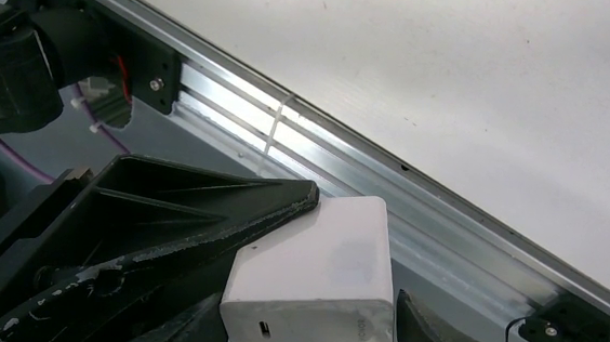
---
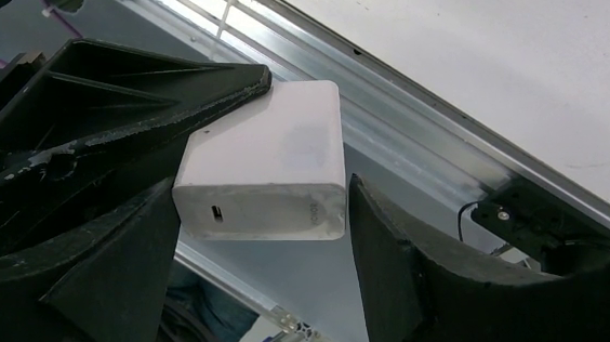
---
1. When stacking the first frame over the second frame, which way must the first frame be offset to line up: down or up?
Up
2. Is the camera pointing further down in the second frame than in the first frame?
Yes
